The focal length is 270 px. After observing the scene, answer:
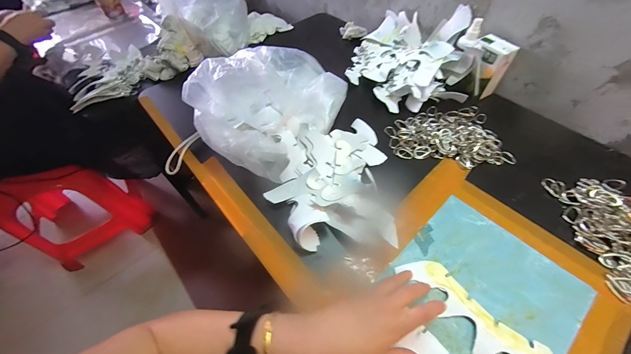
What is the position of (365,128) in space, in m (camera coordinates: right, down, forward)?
(0.101, -0.099, 0.542)

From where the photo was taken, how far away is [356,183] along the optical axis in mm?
460

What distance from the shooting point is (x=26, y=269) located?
118.4cm

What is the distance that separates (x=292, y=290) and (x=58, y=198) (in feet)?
5.375

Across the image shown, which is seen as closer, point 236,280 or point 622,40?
point 622,40

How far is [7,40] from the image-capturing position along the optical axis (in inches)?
29.19

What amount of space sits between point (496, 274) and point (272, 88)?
0.466 m

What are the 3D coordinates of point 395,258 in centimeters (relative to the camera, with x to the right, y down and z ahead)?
(11.4, 11.7, 38.5)

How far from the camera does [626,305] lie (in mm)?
343

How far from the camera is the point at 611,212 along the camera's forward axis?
1.311 feet

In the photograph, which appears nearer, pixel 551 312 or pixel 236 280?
pixel 551 312

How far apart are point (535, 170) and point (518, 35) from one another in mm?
262

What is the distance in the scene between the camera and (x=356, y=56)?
2.279ft

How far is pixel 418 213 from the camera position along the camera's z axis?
42.7 cm

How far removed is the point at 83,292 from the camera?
1159 millimetres

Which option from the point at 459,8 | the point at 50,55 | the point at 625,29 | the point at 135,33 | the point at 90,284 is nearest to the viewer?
the point at 625,29

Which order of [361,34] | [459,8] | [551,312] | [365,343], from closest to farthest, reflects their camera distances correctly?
[365,343]
[551,312]
[459,8]
[361,34]

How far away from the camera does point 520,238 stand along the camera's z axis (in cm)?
40.3

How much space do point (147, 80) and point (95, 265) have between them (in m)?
0.978

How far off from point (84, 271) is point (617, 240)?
1688 millimetres

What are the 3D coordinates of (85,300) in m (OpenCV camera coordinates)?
(-0.984, 0.530, 1.149)

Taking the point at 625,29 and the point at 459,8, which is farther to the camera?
the point at 459,8

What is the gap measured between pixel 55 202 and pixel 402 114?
1.724 meters
